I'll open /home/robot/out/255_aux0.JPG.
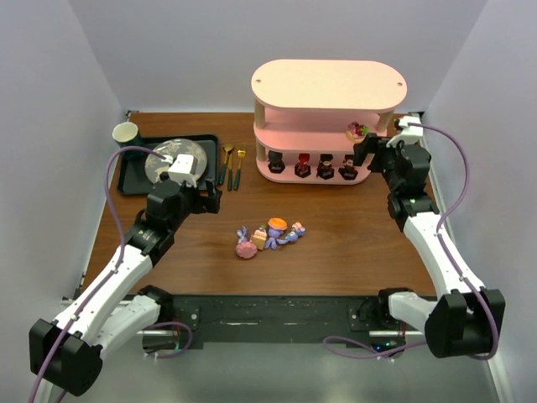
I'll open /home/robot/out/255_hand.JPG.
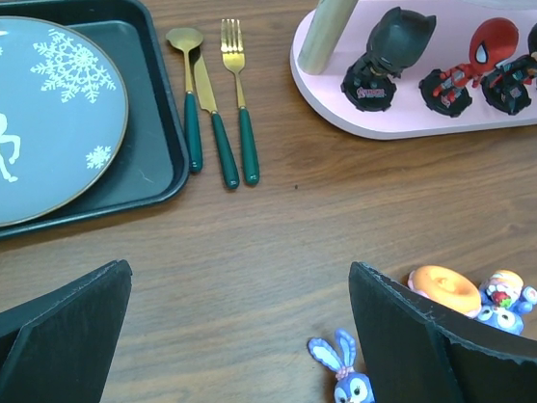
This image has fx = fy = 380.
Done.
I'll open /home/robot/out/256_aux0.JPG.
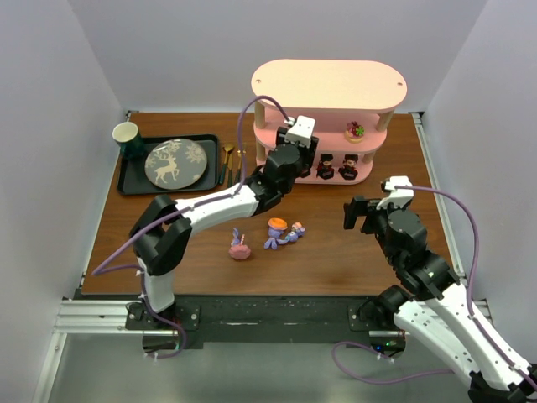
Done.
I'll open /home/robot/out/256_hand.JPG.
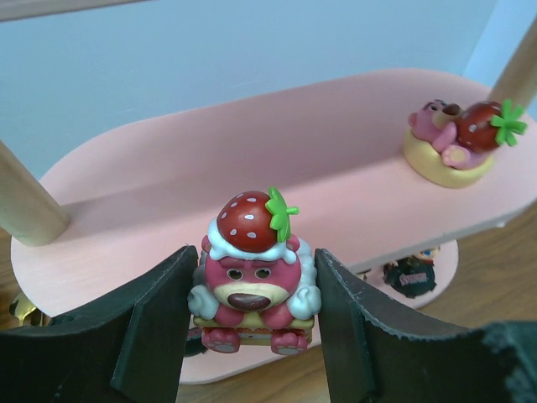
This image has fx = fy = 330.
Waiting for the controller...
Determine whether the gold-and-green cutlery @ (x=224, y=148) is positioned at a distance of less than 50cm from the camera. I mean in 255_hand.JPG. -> Yes.
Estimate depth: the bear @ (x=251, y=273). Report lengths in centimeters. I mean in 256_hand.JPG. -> About 11.2cm.
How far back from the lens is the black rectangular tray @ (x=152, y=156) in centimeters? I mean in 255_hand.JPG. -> About 35.2cm.
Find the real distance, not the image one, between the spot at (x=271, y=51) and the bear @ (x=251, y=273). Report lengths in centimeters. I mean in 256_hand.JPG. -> About 42.8cm.
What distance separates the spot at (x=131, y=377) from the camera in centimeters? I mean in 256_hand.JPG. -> About 7.6cm.
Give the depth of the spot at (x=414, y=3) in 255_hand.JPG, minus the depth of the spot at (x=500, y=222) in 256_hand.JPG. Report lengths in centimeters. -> 23.9cm.
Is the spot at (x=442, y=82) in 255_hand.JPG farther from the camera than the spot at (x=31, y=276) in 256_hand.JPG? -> Yes.
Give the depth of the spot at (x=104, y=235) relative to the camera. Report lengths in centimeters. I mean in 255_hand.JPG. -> About 31.9cm.
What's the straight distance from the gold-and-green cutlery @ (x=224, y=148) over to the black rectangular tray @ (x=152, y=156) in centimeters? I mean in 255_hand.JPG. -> About 6.8cm.
